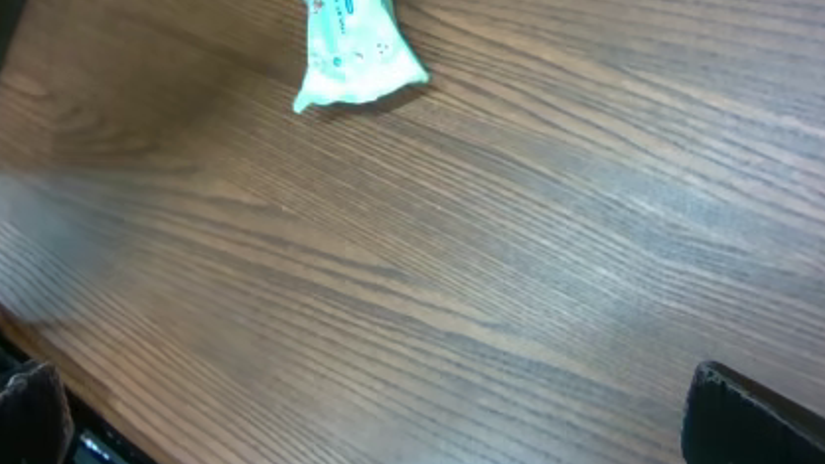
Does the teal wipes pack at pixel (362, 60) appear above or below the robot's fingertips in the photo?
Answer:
Above.
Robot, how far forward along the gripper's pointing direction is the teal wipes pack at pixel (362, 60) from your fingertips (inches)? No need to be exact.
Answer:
13 inches.
